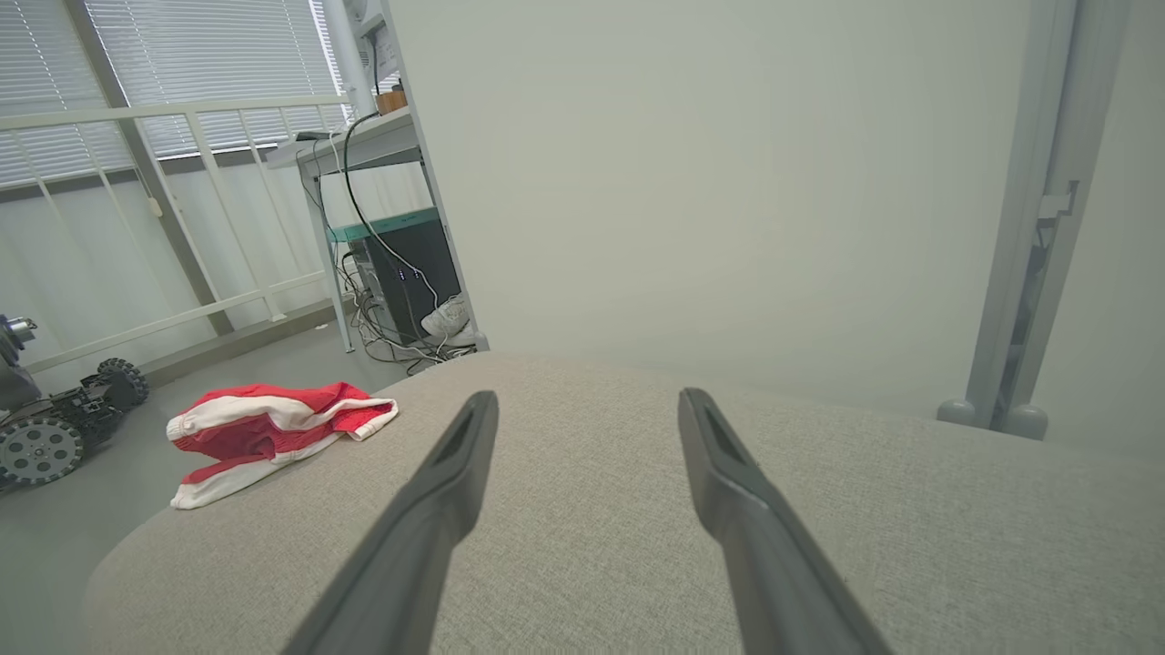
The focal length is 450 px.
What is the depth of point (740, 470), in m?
0.082
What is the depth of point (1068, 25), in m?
0.372
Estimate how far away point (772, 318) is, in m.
0.640
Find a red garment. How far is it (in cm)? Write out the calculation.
Pixel: (260, 426)
Edge pixels: (255, 385), (287, 463)
Size in pixels = sqrt((287 - 255)**2 + (463 - 385)**2) = 84 px
Real size ~ 7.7 cm
Distance from the camera = focal length * real size / size in pixels = 450 * 7.7 / 84 = 41.2 cm
